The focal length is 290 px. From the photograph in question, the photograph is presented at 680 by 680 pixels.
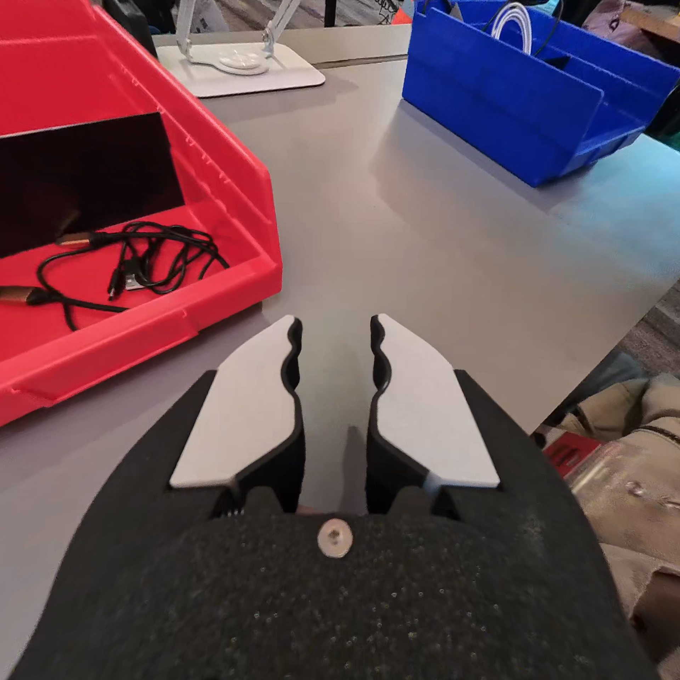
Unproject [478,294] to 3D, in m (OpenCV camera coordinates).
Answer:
(0.127, -0.041, 0.262)

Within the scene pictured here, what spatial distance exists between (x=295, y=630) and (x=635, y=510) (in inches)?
10.83

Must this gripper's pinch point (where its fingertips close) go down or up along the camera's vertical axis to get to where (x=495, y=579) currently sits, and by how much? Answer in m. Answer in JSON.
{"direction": "down", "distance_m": 0.047}

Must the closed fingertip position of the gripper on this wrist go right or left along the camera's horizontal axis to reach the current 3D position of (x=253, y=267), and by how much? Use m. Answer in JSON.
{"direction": "left", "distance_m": 0.052}

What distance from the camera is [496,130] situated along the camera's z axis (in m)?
0.369

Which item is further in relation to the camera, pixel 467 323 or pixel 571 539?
pixel 467 323

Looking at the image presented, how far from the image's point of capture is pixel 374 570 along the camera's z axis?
45 millimetres

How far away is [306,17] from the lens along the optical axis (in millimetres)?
2729

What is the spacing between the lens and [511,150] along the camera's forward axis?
36.6cm

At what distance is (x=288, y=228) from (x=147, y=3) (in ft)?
6.760

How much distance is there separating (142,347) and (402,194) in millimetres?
299

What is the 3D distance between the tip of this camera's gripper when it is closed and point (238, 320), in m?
0.105

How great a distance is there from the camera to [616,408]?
0.296 m

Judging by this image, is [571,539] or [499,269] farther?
[499,269]

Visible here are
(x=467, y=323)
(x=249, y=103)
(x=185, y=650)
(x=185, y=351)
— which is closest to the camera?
(x=185, y=650)

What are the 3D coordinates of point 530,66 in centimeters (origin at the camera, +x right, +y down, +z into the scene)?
(20.5, -29.5, 30.8)

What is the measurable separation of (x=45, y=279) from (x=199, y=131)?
15.7cm

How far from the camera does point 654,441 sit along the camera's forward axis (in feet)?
0.736

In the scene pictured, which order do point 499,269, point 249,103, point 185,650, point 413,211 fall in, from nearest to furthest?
point 185,650 → point 499,269 → point 413,211 → point 249,103

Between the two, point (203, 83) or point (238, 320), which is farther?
point (203, 83)

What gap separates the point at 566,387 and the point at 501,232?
0.587 feet

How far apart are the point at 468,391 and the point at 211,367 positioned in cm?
16.8

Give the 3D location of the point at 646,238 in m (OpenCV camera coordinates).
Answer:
(0.368, -0.122, 0.342)

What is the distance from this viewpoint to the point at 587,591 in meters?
0.046

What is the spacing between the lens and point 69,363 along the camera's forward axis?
13.7 cm

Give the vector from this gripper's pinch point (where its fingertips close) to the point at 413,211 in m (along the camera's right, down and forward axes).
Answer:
(0.082, -0.130, 0.169)

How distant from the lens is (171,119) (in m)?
0.200
